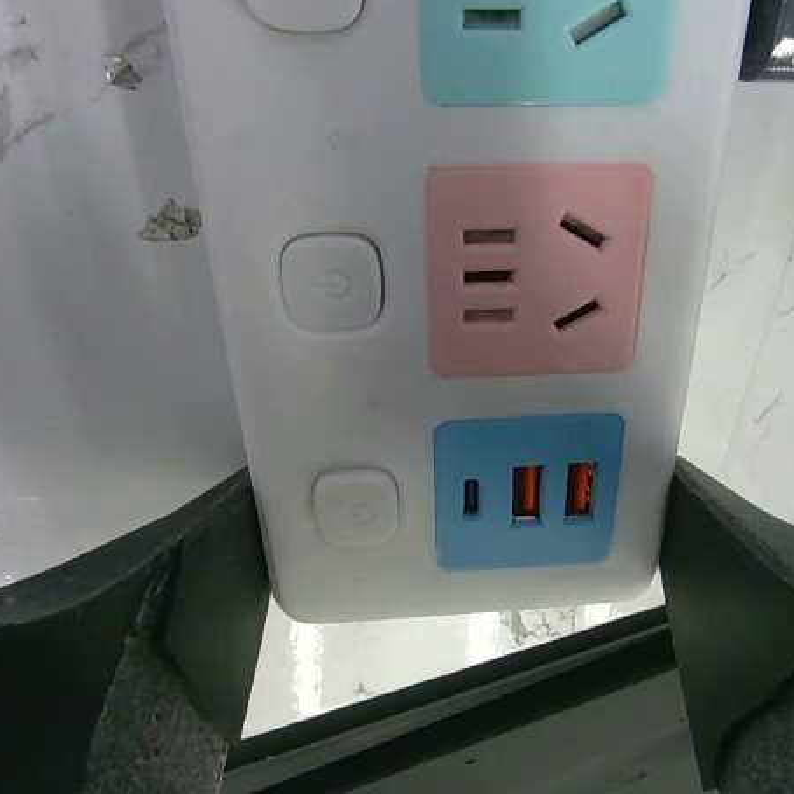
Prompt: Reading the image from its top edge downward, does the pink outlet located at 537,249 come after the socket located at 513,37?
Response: Yes

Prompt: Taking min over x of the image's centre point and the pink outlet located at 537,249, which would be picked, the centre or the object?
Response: The centre

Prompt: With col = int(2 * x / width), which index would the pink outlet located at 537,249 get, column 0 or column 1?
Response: Column 1

